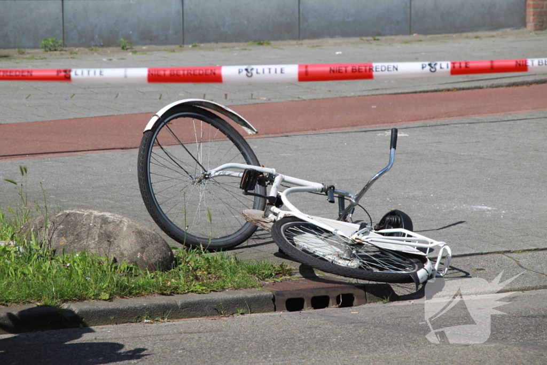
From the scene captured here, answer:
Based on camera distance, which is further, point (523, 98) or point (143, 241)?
point (523, 98)

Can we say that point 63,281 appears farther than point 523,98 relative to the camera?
No

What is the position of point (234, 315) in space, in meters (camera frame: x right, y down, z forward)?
(-0.23, 0.78, 7.93)

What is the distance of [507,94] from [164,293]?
16.5 metres

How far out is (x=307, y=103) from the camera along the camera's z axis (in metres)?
22.9

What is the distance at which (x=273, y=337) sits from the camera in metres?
7.19

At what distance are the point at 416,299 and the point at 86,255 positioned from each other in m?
2.07

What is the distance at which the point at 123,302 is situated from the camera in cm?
769

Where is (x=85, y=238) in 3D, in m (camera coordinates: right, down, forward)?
(-1.20, 0.35, 8.65)

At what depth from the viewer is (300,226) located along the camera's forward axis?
8.55 m

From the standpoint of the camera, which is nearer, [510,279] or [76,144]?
[510,279]

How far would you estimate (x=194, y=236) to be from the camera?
9305 millimetres

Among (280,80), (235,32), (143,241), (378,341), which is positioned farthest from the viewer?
(235,32)

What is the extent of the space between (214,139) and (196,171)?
121cm

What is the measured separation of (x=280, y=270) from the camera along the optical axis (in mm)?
8773

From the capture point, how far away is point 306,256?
7988 mm

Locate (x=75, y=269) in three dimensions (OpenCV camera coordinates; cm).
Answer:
(-118, 52, 810)

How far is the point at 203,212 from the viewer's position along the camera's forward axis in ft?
35.1

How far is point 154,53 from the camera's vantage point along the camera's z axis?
33.7 m

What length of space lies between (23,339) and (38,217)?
2214 mm

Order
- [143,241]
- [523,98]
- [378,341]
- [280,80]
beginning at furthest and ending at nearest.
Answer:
[523,98], [280,80], [143,241], [378,341]

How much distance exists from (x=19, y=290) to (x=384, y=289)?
2286mm

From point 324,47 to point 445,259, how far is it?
86.4ft
